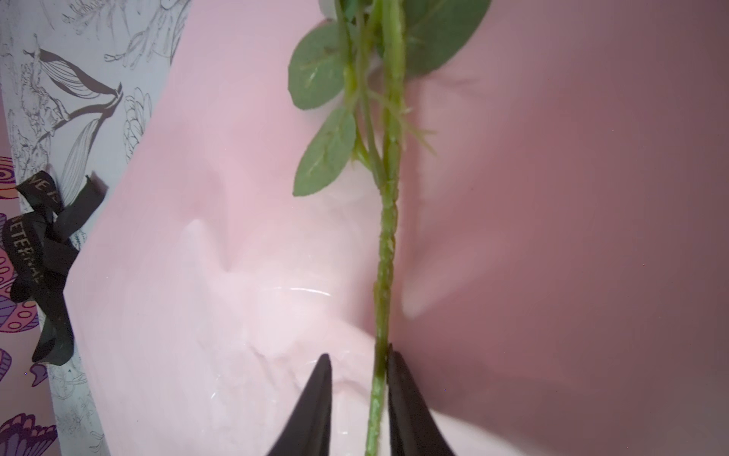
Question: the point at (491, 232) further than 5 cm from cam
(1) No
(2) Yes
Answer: (2)

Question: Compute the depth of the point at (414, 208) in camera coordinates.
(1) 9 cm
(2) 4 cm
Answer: (1)

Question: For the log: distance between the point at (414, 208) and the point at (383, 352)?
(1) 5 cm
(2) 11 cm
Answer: (1)

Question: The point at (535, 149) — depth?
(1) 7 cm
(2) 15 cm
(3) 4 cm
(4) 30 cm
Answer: (1)

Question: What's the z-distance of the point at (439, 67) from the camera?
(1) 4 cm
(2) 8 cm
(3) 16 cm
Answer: (2)

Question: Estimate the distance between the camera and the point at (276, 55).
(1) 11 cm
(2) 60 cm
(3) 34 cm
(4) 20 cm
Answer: (1)

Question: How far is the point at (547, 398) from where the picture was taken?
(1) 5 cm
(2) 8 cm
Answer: (2)

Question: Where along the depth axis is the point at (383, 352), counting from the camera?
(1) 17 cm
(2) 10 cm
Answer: (2)

